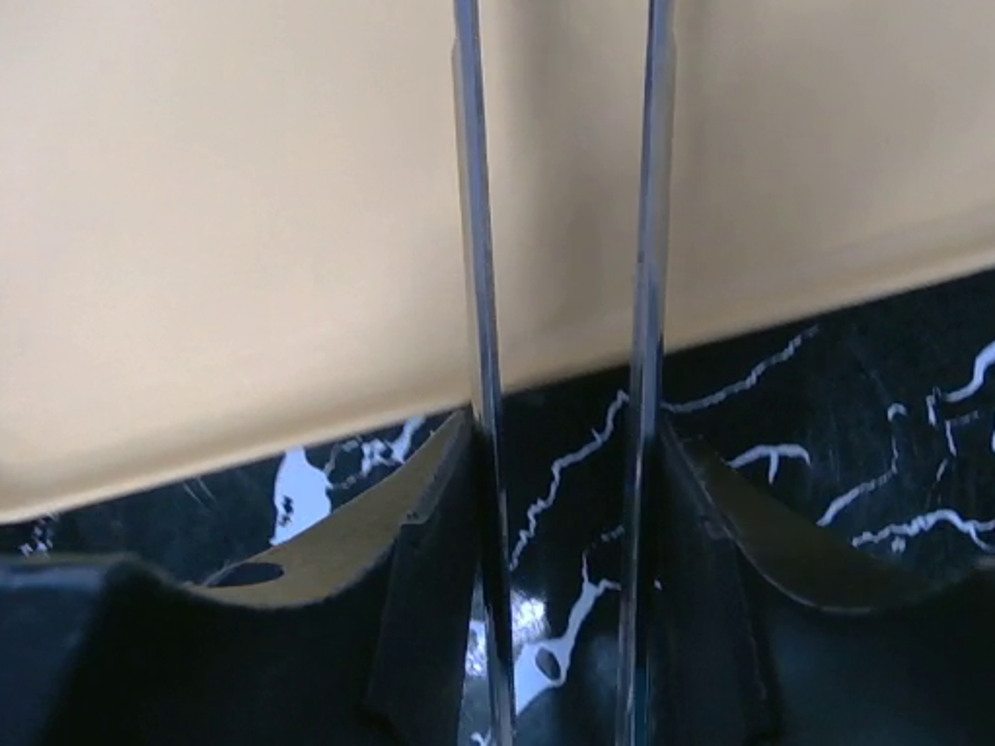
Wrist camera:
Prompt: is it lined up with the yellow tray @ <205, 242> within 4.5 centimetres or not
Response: no

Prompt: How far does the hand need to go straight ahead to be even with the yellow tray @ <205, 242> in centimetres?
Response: 4.3

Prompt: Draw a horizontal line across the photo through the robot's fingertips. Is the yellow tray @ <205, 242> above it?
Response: yes

